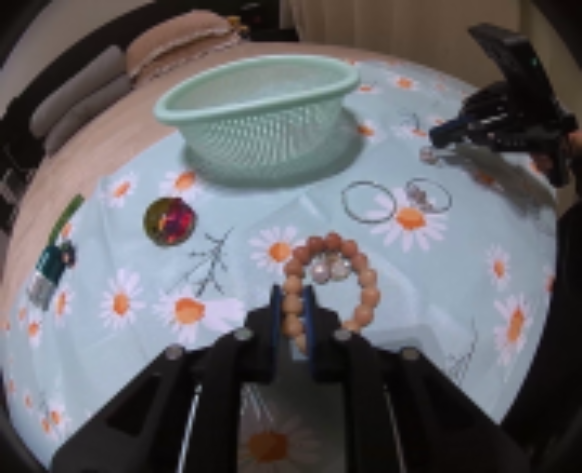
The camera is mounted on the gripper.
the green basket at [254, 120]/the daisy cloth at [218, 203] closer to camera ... green basket
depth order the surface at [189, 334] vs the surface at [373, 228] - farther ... surface at [373, 228]
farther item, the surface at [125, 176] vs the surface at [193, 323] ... surface at [125, 176]
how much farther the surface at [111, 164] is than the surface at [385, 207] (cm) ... 9
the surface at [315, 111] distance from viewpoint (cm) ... 15
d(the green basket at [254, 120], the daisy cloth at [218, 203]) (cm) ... 8
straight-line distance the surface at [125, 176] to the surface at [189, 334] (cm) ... 23
